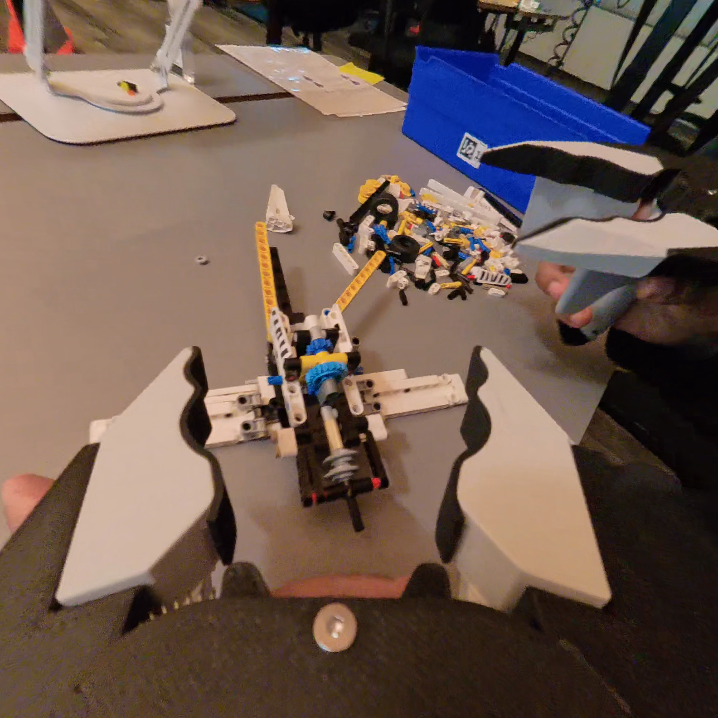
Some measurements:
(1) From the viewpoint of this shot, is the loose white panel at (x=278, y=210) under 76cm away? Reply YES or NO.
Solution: YES.
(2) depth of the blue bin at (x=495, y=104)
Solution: ~48.5cm.
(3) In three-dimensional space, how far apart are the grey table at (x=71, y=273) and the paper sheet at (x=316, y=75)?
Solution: ~63.3cm.
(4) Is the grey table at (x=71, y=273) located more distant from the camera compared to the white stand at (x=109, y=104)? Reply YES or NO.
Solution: NO.
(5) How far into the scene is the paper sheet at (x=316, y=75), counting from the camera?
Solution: ~68.6cm.
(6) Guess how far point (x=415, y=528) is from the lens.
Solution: ~20.2cm.
